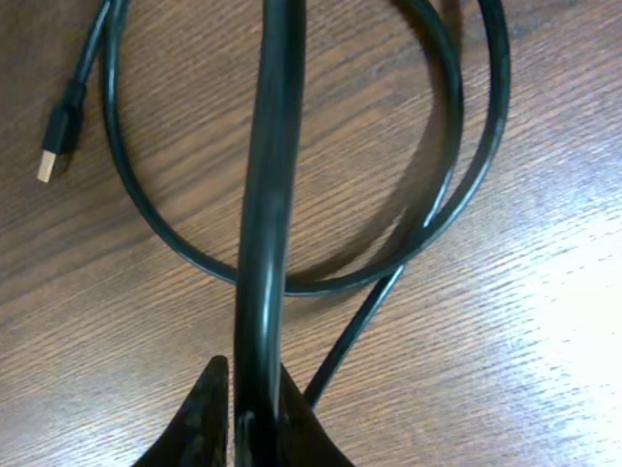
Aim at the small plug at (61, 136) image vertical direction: Up.
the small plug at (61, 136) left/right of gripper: Left.
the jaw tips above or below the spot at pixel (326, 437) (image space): Above.
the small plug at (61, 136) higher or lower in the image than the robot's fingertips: Higher.
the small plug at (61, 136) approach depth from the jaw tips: 9.2 cm.
